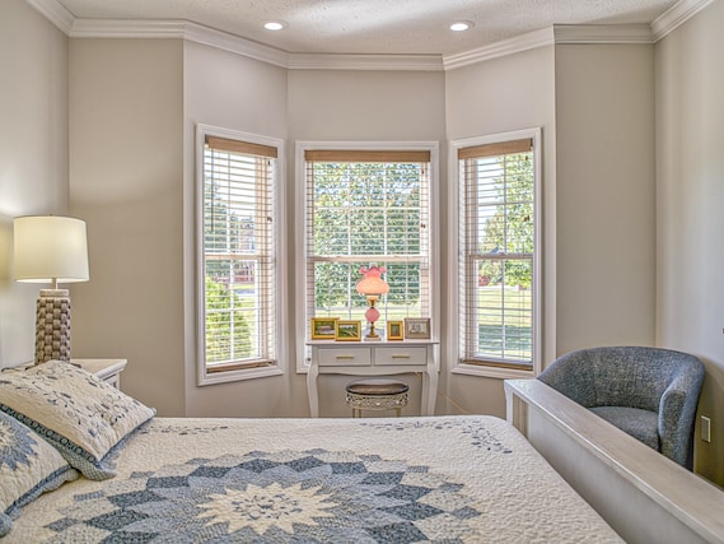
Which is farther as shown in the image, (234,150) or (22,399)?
(234,150)

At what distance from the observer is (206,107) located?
3728mm

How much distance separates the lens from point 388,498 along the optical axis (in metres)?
1.48

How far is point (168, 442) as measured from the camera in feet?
6.40

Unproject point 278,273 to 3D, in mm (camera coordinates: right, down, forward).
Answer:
(-582, 9, 4065)

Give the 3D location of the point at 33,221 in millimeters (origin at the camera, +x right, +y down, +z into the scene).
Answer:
(-1545, -240, 2778)

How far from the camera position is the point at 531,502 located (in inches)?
56.4

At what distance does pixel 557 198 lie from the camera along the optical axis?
368 cm

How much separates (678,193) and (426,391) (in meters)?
1.99

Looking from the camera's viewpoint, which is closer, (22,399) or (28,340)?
(22,399)

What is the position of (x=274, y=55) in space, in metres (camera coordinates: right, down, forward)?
(-0.61, -1.50, 4.05)

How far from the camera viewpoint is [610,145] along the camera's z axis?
12.0 feet

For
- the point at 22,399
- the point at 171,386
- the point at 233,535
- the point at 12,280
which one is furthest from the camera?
the point at 171,386

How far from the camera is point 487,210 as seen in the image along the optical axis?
4.04m

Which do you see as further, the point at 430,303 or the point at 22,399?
the point at 430,303

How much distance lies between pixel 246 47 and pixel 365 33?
0.81m

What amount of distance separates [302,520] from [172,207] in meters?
2.67

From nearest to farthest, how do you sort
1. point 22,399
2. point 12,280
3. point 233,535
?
point 233,535 → point 22,399 → point 12,280

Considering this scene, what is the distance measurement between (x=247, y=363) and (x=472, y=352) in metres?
1.56

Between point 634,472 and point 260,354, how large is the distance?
2991 millimetres

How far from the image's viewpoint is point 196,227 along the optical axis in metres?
3.68

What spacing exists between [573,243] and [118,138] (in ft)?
9.49

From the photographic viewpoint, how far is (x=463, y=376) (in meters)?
4.13
